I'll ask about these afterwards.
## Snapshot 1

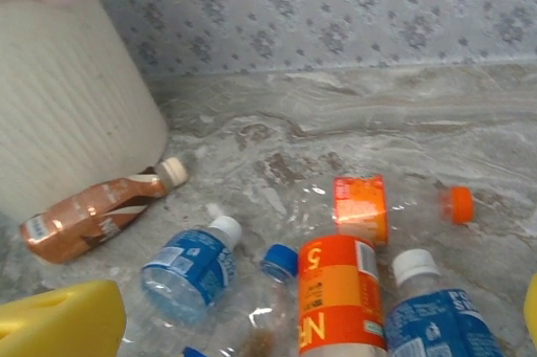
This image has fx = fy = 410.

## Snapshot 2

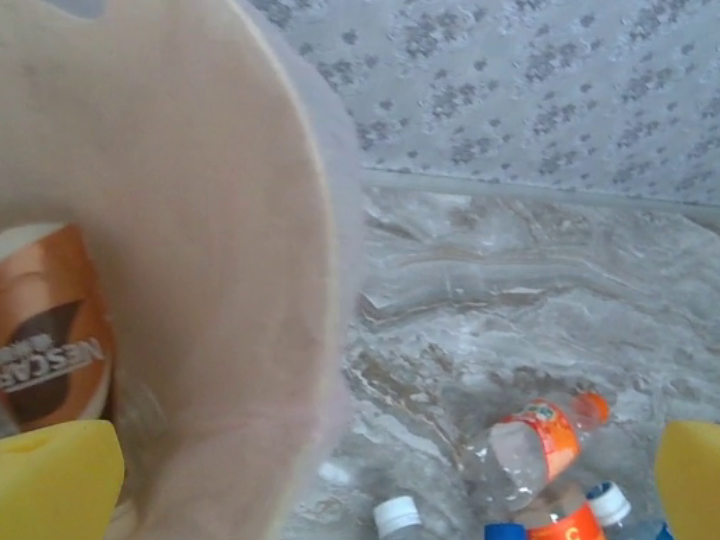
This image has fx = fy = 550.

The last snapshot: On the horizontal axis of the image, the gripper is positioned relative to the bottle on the left.
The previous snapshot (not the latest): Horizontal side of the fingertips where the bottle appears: left
